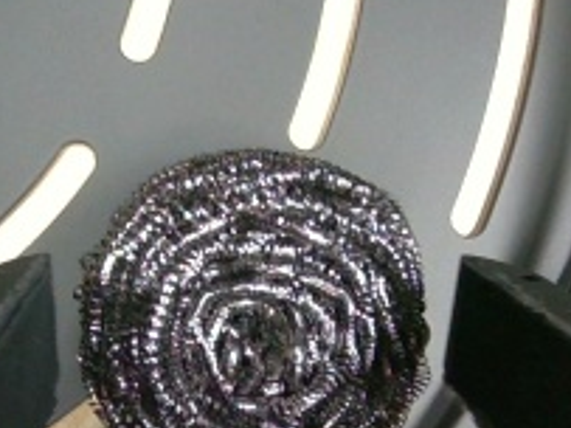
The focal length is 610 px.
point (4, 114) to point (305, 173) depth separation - 24mm
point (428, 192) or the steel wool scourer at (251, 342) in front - The steel wool scourer at (251, 342)
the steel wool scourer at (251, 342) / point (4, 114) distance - 74mm
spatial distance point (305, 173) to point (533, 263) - 69mm
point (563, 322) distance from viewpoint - 81mm
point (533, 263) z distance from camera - 144mm
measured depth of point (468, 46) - 144mm
